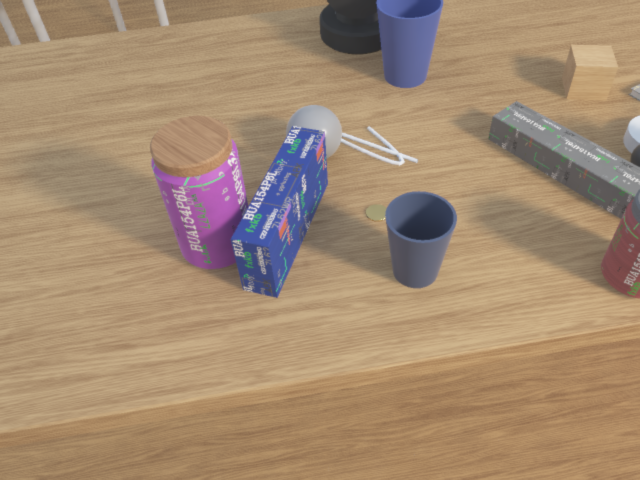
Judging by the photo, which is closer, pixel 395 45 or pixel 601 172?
pixel 601 172

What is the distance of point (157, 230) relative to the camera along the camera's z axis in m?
0.69

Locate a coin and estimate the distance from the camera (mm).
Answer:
[376,212], 689 mm

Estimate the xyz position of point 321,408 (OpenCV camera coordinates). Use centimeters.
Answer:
(0.3, 35.6, 128.4)

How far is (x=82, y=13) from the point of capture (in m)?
2.48

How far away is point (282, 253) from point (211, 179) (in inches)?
4.14

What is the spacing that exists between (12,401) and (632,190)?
2.128 ft

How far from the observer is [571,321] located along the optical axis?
58.3 centimetres

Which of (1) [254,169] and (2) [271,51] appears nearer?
(1) [254,169]

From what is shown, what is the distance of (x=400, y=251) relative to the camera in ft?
1.89

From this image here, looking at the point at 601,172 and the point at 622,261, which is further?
the point at 601,172

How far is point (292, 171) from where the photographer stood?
0.62 meters

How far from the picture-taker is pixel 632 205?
1.807 feet

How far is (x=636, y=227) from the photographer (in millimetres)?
544

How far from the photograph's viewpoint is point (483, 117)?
2.607 ft

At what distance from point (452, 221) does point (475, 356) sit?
129mm

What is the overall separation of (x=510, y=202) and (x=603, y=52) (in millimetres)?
270

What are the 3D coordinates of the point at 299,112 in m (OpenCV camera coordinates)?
(-0.024, -0.150, 0.717)
